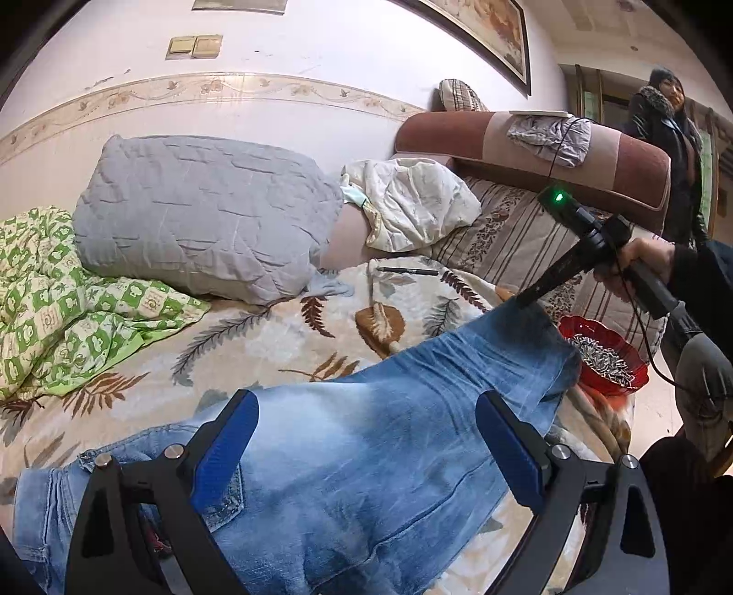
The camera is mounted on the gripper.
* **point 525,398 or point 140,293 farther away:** Point 140,293
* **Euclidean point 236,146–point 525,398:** 67.0 centimeters
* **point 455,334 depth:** 33.2 centimeters
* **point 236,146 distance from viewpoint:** 47.8 centimeters
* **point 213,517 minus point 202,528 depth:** 7.8 centimeters
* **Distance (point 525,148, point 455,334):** 65.0 centimeters
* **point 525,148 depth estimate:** 59.3 centimeters
